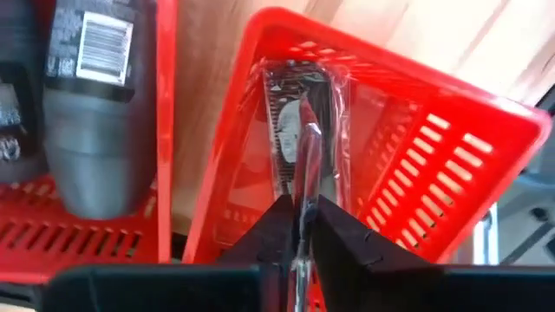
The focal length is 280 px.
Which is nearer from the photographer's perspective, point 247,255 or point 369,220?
point 247,255

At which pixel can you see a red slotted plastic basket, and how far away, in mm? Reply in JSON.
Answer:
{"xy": [434, 148], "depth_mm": 134}

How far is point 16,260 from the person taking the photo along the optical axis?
11.8cm

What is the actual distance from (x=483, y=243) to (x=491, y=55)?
0.357ft

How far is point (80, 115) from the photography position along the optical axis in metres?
0.102

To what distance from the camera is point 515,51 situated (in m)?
0.143

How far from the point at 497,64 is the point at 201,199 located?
0.162 m

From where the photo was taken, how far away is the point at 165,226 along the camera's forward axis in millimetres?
105

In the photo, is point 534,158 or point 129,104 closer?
point 129,104

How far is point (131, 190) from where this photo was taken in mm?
120

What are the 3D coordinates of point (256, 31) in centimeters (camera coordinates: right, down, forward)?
(-0.6, -3.5, 7.7)

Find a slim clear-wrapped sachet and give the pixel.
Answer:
(310, 160)

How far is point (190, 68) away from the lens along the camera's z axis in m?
0.135

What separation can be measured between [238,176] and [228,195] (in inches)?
0.51

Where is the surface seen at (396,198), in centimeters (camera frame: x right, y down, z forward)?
(6.4, 2.1, 15.2)

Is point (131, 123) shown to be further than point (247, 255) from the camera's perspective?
Yes

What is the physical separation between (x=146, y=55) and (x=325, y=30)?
68 mm

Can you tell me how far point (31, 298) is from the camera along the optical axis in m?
0.176

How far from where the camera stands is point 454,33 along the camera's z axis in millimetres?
136
